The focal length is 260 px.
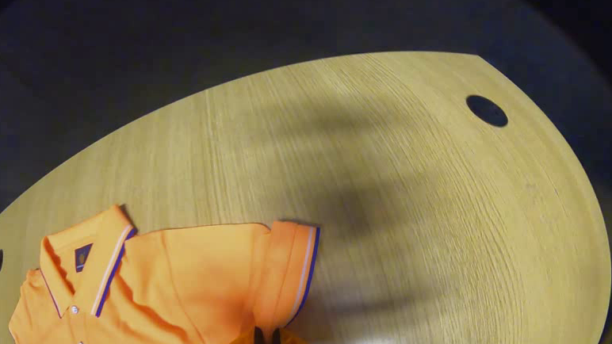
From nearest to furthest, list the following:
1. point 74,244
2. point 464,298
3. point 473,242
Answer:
point 464,298 → point 473,242 → point 74,244

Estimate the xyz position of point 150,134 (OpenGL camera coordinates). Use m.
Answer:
(-0.173, 0.058, -0.251)

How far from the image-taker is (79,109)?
0.210 metres

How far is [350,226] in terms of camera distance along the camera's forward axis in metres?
0.167

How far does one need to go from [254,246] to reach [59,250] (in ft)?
0.773

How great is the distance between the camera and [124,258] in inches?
6.42

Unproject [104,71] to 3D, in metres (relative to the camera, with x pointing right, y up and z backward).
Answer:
(-0.197, 0.138, -0.187)

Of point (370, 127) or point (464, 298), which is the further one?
point (370, 127)

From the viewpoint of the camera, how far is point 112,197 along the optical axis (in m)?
0.208

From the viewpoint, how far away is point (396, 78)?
0.252 metres

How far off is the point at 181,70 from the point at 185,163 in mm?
125

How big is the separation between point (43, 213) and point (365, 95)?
17.64 inches

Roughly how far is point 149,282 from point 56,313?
0.146 m

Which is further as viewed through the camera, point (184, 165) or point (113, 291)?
point (184, 165)

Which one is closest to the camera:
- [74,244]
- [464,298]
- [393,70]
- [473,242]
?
[464,298]

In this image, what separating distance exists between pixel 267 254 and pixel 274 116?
0.469ft

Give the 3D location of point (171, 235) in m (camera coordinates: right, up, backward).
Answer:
(-0.105, -0.054, -0.174)

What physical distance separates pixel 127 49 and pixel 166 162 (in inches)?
5.74

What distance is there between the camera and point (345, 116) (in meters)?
0.224

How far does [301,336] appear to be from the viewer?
128 mm

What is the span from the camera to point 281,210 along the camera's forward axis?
179 mm

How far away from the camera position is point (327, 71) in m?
0.267

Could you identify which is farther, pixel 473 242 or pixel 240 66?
pixel 240 66
